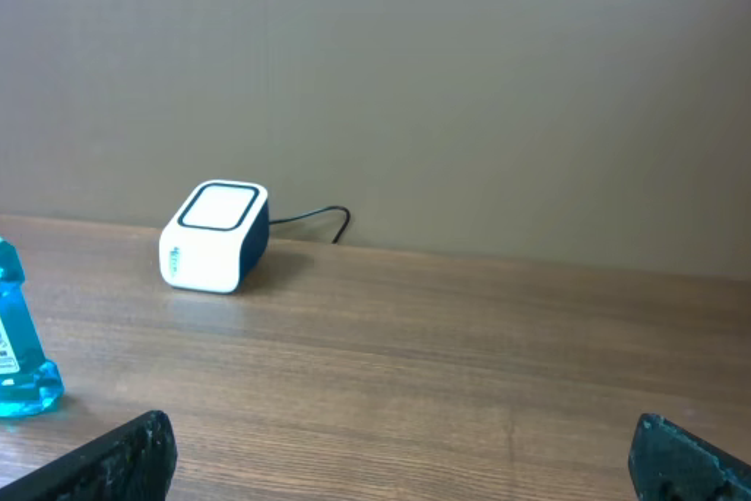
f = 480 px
If the image were flipped only top to bottom, which side of the blue mouthwash bottle at column 3, row 381 would the white barcode scanner at column 214, row 235 be on, right or left?
Right
Copying the photo's arrangement of the white barcode scanner at column 214, row 235 and the blue mouthwash bottle at column 3, row 381 onto a shelf, which side would the white barcode scanner at column 214, row 235 occupy, right or left?
Right
Does `assert z(the blue mouthwash bottle at column 3, row 381) >= z(the white barcode scanner at column 214, row 235)` pass, with z the distance along the camera's optical axis?
No
A laser rangefinder at the camera fires one pulse that strikes both the blue mouthwash bottle at column 3, row 381 and the white barcode scanner at column 214, row 235. Does the reflection off the blue mouthwash bottle at column 3, row 381 come back earlier?
Yes
